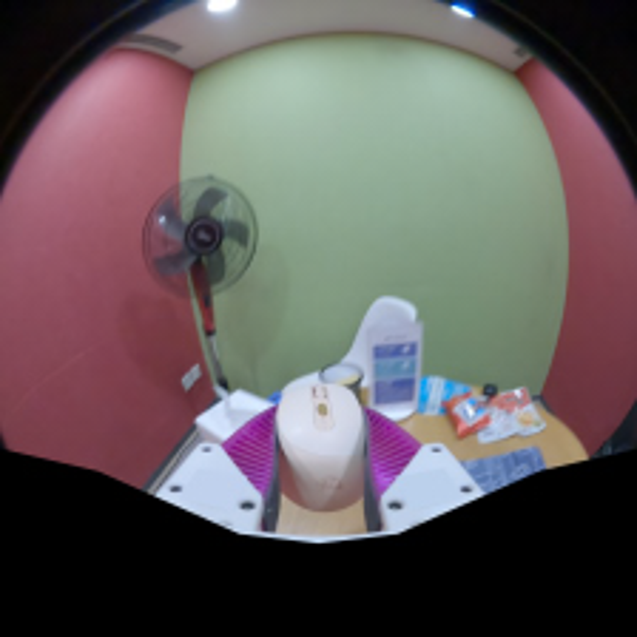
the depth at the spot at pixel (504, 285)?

106.2 cm

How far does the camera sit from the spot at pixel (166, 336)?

119.7 cm

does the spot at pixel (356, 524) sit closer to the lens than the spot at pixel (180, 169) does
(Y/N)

Y

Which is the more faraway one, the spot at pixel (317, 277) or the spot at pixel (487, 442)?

the spot at pixel (317, 277)

